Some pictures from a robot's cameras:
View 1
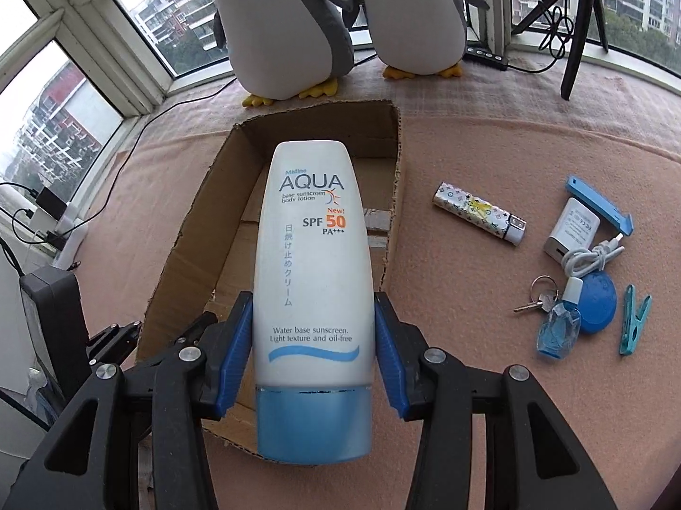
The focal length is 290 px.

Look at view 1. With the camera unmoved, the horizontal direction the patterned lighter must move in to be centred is left.
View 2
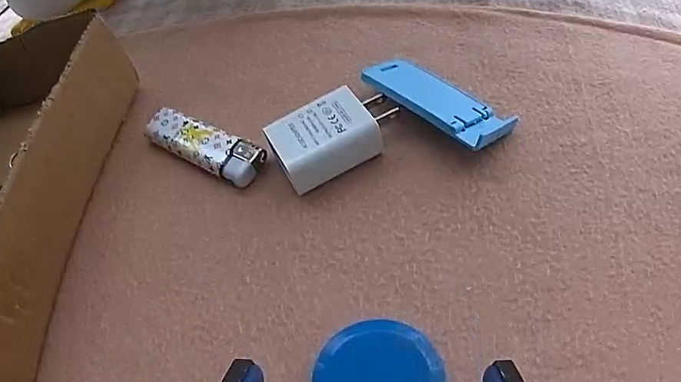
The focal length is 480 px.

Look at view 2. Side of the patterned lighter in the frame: left.
